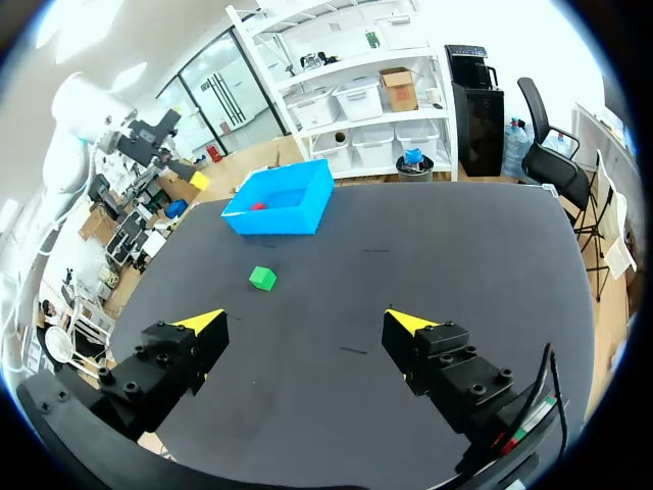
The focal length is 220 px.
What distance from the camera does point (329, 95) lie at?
1.191 m

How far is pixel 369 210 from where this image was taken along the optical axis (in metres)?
0.405

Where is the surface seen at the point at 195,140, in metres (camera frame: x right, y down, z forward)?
(-2.592, -2.141, 3.850)

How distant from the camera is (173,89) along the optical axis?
2.897m

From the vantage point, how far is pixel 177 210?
2.726 metres

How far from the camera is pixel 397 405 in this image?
6.91 inches

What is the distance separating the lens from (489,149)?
106.4 centimetres

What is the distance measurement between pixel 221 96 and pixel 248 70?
0.750 m

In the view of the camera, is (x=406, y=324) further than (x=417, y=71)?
No

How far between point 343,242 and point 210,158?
4.621 m

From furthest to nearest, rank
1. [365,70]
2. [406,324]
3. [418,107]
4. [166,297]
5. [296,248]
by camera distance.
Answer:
[365,70] → [418,107] → [166,297] → [296,248] → [406,324]

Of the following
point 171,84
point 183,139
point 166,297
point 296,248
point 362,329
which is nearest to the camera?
point 362,329

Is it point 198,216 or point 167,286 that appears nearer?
point 167,286

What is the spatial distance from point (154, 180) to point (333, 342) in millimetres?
3964

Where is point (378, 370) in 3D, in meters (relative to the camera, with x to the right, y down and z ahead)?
(0.076, 0.158, 0.216)

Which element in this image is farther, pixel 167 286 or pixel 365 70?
pixel 365 70

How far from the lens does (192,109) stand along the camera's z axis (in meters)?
3.267

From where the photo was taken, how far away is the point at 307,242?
0.411 meters

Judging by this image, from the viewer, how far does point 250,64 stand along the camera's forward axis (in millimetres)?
2494

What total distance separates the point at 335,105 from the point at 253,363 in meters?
1.495

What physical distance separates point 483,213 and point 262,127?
383.7 centimetres

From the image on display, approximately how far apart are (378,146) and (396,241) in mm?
1240

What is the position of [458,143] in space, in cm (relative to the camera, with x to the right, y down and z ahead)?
(117.9, -77.6, 134.8)
